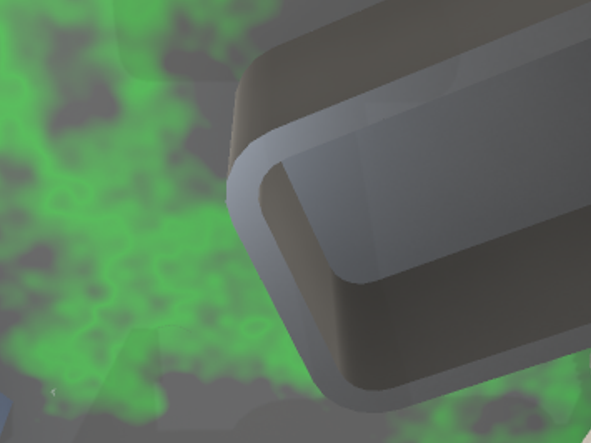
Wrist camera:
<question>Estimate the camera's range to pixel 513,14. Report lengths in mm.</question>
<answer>149 mm.</answer>
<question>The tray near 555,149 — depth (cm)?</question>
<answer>19.2 cm.</answer>
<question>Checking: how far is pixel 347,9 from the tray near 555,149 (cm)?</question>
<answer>Close to 5.0 cm.</answer>
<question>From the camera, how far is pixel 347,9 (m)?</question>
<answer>Pixel 347,9 sits about 0.181 m away.</answer>
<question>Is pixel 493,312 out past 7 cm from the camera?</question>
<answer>Yes.</answer>
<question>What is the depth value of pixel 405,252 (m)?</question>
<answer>Roughly 0.203 m.</answer>
